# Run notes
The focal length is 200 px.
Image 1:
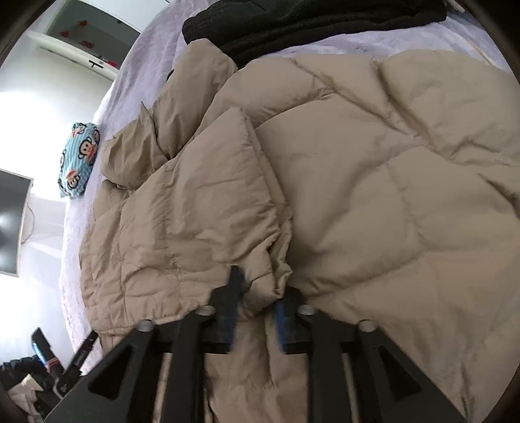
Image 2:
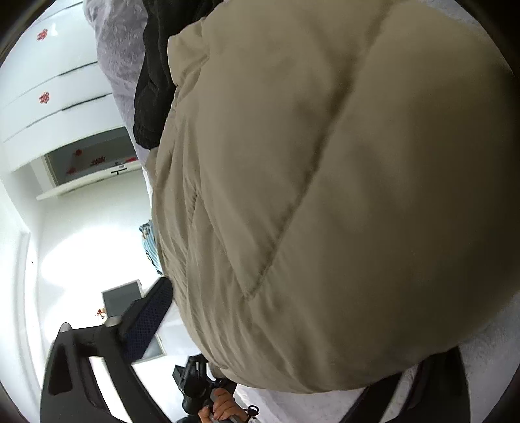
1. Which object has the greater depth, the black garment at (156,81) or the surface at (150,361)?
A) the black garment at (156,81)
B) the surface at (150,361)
B
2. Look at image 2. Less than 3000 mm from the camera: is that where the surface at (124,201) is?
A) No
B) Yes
B
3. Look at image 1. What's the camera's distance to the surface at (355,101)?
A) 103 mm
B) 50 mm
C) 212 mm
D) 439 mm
A
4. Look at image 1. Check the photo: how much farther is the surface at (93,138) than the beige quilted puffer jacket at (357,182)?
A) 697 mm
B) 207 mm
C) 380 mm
C
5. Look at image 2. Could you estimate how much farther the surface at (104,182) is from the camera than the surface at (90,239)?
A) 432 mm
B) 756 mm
A
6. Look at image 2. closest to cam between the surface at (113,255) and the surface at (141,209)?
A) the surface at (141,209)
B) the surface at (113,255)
B
